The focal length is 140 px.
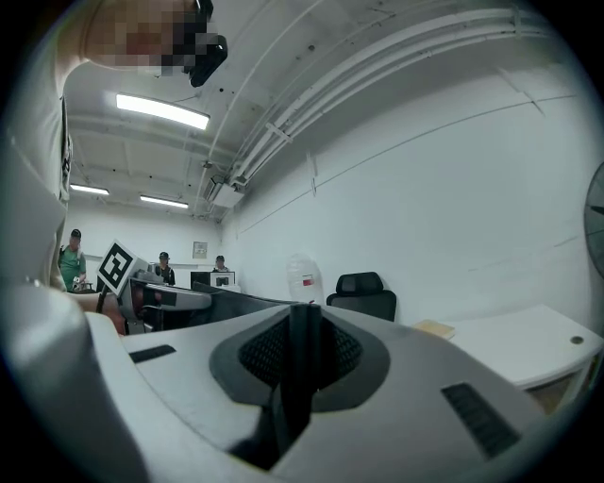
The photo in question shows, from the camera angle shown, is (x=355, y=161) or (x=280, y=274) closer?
(x=355, y=161)

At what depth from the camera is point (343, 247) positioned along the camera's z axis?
54.13 inches

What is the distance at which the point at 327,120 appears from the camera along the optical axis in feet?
5.63

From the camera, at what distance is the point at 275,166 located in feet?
8.53

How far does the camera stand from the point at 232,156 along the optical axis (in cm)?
270.0

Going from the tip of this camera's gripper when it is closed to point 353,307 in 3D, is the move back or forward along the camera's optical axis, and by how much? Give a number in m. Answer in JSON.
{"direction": "forward", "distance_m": 0.944}

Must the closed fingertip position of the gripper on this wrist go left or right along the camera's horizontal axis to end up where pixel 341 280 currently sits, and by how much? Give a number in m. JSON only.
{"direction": "right", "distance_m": 0.331}

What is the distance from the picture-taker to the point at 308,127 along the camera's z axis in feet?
6.61

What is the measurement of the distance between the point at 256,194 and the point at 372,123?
2.59 m

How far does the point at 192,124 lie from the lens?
48.23 inches

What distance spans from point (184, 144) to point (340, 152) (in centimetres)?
281.1

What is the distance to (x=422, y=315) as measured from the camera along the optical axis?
2.560ft

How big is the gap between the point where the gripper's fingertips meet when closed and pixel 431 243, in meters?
1.18

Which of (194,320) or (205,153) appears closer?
(194,320)

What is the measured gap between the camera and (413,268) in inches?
35.07

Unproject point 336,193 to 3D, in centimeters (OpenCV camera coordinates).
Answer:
(37.4, -48.8, 149.7)

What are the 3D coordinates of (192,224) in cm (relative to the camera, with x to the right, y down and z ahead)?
(-416.7, -54.0, 458.3)

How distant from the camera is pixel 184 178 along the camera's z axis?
3047 mm

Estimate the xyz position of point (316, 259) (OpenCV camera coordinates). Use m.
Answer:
(0.164, 0.247, 1.605)

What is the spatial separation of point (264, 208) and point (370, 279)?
2.25m

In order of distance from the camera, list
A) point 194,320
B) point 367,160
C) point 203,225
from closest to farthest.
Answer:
point 194,320 < point 367,160 < point 203,225

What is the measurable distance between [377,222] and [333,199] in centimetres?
56.5

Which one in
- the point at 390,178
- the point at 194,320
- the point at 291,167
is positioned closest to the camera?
the point at 194,320

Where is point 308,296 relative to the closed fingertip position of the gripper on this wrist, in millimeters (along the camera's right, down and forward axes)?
(67, 545, 1286)

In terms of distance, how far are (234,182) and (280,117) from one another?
175.9cm

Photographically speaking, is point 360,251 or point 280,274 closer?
point 360,251

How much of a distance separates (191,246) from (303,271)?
507.6cm
